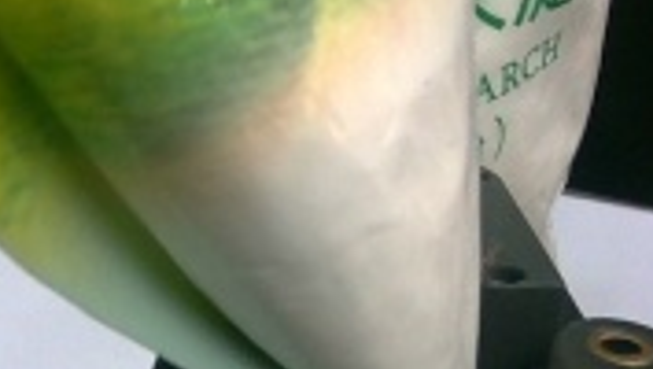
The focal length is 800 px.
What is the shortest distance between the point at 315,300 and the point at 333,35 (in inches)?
0.74

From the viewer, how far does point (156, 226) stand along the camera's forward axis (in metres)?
0.054

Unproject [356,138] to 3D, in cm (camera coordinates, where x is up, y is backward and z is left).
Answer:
(0.3, -5.5, -0.2)

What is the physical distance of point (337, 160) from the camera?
0.055 metres

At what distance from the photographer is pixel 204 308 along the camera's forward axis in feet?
0.196

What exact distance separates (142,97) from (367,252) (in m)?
0.020

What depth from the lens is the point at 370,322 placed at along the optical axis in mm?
60

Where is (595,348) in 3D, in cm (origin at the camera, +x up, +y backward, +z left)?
(-1.5, -7.1, -2.4)

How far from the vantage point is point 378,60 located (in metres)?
0.056

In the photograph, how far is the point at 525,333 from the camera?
3.10 inches

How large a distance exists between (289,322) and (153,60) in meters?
0.022

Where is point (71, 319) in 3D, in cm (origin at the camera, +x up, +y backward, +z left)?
(-8.1, -47.1, 15.2)

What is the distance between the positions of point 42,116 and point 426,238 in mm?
30

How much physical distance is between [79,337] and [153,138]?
1.450 feet

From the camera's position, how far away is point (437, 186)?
0.209ft

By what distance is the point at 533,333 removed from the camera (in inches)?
3.10

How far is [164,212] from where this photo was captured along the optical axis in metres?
0.052

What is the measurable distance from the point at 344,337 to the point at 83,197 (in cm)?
2.2
